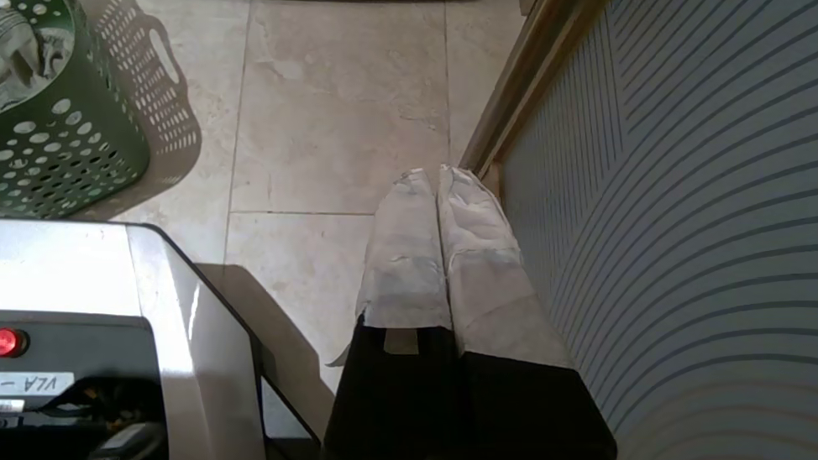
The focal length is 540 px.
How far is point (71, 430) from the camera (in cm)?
53.6
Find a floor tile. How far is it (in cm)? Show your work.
Location: (343, 87)
Endpoints: (242, 104), (445, 109)
Size in pixels = √((445 - 242)² + (109 - 104)²) = 203 px
True size ≈ 32.1 cm
Distance from the camera = focal length × true size / size in pixels = 540 × 32.1 / 203 = 85.4 cm
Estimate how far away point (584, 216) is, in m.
0.447
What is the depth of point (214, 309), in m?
0.527
